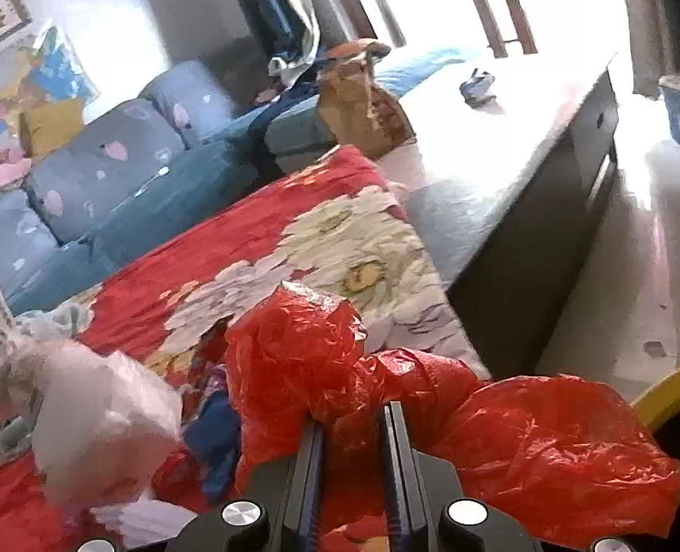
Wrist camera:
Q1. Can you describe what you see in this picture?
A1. A cluttered living room with a blue sofa, a long table partly covered by a red floral cloth, and red and white plastic bags in front of the gripper.

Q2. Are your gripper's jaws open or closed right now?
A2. The jaws are partly open, with a gap between them.

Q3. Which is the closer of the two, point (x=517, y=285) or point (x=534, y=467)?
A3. point (x=534, y=467)

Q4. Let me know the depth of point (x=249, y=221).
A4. 26 inches

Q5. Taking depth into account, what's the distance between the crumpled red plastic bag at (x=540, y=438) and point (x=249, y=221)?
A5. 23 inches

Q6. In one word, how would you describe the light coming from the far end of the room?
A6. Bright

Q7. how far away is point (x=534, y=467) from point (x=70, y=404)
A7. 6 inches

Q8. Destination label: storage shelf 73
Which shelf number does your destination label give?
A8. Shelf 73

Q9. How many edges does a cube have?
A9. Twelve edges

